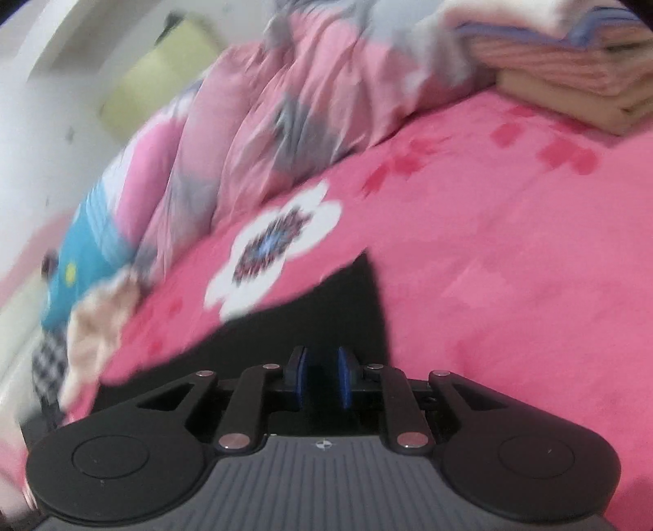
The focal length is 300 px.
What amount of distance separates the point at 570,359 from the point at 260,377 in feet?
0.390

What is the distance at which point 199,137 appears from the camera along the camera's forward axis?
59.8 centimetres

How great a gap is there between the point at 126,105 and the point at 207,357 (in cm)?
236.9

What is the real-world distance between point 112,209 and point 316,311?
0.745 metres

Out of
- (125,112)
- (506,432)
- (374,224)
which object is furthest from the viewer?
(125,112)

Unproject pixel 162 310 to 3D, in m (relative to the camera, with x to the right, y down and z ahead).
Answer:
(-0.307, 0.055, 0.519)

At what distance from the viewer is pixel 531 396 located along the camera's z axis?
93 millimetres

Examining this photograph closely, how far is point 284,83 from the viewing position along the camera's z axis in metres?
0.532

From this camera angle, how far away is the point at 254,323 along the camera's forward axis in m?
0.239

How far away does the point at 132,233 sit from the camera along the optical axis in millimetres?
657

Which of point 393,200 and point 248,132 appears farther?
point 248,132

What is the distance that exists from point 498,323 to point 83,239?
3.071 feet

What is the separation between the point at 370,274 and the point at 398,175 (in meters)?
0.169

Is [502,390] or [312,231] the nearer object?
[502,390]

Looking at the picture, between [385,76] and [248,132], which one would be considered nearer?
[385,76]

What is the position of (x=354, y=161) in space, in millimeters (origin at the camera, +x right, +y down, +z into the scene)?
(45, -179, 432)

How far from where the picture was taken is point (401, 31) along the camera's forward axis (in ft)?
1.139

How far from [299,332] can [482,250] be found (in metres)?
0.125

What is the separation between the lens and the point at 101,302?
1.912ft

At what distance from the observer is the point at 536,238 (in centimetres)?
14.5

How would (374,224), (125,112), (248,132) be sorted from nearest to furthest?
(374,224) < (248,132) < (125,112)

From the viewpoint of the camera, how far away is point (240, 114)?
597 millimetres

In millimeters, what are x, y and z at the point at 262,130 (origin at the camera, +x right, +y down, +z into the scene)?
(-110, -265, 485)
